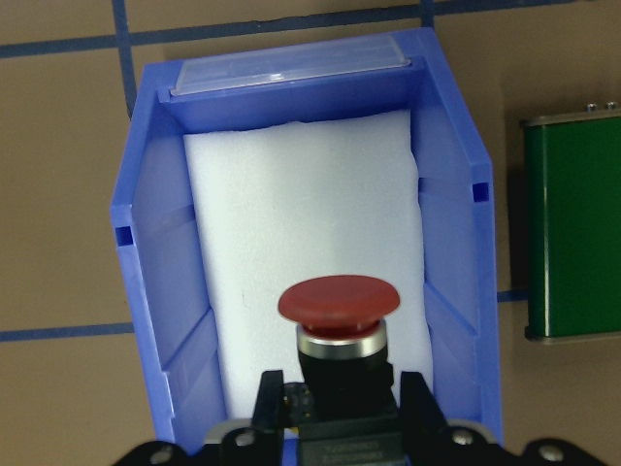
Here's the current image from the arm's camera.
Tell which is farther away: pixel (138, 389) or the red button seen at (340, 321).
pixel (138, 389)
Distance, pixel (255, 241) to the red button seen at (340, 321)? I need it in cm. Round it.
20
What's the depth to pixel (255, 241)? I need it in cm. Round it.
34
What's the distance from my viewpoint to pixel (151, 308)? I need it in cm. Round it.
26
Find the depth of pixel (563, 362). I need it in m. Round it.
0.40
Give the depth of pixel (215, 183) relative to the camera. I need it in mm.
336
